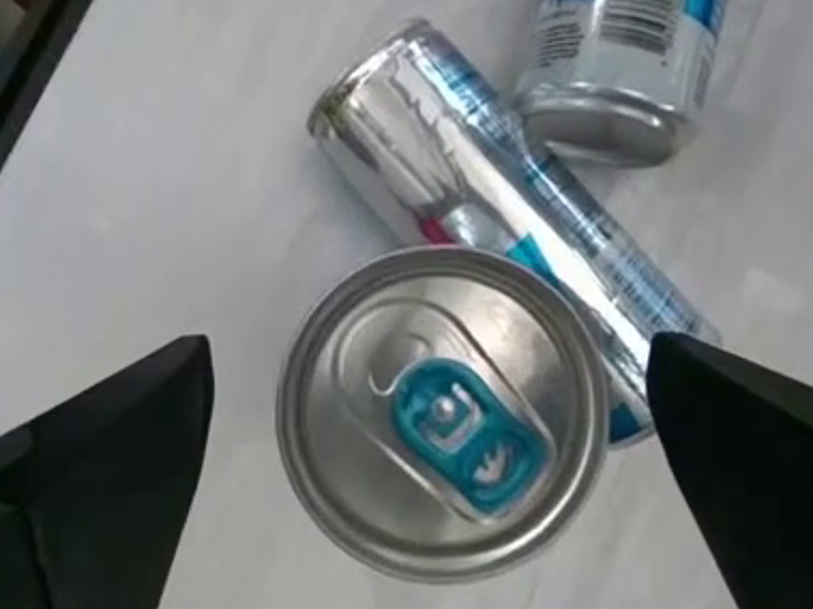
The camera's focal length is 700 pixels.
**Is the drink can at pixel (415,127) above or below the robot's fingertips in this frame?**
above

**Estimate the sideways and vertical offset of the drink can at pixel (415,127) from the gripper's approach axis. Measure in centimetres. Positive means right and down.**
[0.6, -2.1]

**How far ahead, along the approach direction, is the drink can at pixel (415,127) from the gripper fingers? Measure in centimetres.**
11.4

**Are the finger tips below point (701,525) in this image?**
no

